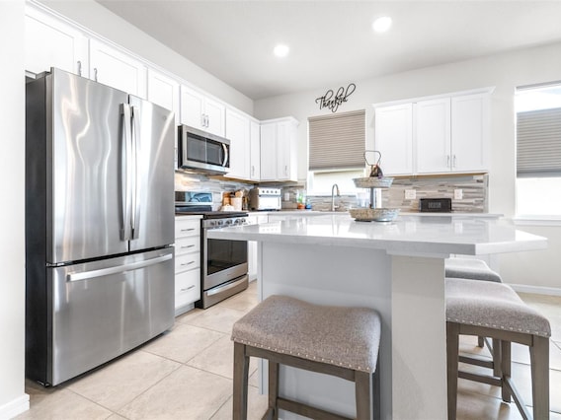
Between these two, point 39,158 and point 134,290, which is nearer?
point 39,158

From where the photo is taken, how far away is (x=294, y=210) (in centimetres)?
440

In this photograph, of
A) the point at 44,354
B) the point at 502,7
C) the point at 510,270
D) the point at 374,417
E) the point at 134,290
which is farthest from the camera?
the point at 510,270

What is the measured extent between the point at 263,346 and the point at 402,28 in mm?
3284

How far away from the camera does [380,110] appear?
3769mm

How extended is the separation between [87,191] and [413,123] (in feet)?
11.6

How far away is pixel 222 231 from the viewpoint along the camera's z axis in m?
0.97

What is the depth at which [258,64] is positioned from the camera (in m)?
3.66

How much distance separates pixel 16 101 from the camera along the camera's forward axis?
1.45 meters

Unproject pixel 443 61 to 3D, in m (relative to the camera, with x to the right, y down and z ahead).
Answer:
(2.06, -1.88, 3.61)

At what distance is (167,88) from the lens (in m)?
2.86

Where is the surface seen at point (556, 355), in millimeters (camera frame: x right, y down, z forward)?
(1880, 991, 1940)

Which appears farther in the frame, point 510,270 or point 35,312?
point 510,270

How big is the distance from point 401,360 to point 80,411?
62.1 inches

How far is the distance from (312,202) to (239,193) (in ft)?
3.86

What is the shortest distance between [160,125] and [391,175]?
2.85 metres

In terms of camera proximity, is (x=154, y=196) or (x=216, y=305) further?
(x=216, y=305)

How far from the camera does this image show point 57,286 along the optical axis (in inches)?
62.3

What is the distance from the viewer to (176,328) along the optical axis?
241 cm

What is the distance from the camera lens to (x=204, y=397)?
1.55 meters

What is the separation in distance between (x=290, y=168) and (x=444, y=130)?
6.81ft

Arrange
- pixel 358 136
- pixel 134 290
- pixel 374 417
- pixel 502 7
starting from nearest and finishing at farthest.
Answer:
1. pixel 374 417
2. pixel 134 290
3. pixel 502 7
4. pixel 358 136

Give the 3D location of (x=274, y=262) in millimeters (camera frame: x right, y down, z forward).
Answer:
(-29, 240, 1306)
